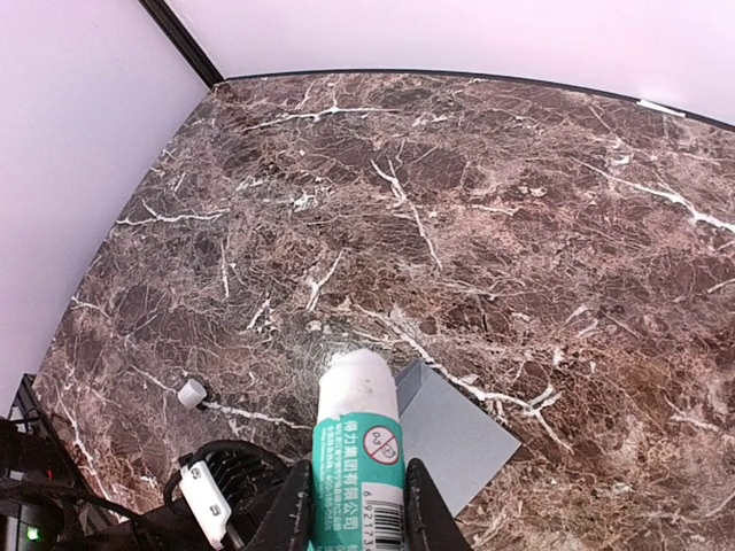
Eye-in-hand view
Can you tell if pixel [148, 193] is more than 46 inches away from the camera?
nope
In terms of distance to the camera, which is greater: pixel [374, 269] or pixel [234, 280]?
pixel [234, 280]
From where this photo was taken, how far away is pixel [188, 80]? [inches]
about 28.3 inches
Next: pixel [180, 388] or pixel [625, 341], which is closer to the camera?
pixel [625, 341]
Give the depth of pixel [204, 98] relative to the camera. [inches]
about 27.7 inches
